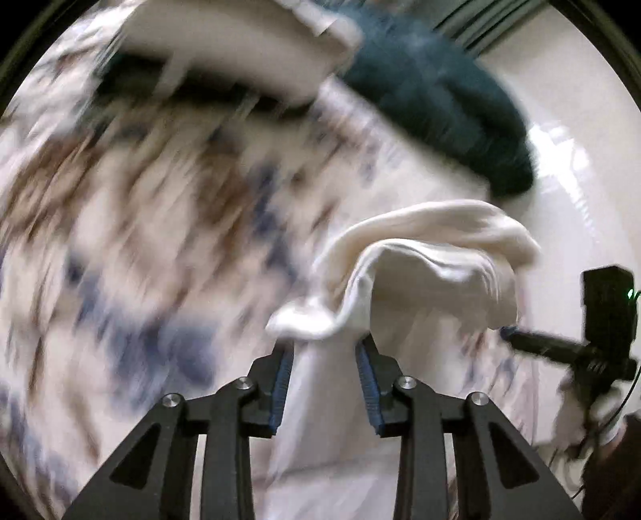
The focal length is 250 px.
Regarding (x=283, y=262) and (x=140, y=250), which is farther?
(x=283, y=262)

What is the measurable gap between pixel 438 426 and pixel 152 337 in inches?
7.10

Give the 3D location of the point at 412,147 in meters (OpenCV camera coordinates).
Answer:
(0.192, -0.256, 0.446)

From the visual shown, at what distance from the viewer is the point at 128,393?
11.9 centimetres

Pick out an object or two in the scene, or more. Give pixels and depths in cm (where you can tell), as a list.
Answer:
- small white garment [433, 275]
- dark teal blanket [433, 107]: 38.9 cm
- floral blanket [140, 223]: 16.0 cm

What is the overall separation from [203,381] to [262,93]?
1.006 feet

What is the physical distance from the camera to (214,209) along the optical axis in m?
0.201

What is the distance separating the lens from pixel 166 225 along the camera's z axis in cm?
17.2

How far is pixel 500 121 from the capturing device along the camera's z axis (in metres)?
0.413

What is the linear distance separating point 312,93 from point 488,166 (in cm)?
60.0

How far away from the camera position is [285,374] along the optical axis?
0.301ft

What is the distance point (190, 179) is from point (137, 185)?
0.175 feet

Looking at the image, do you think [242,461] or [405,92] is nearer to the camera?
[242,461]

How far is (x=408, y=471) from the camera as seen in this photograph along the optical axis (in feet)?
0.137

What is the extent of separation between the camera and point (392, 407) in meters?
0.068

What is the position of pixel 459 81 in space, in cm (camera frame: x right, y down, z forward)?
(31.6, -42.9, 36.6)

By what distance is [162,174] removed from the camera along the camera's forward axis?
0.182 meters

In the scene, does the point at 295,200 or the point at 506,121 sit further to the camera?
the point at 506,121
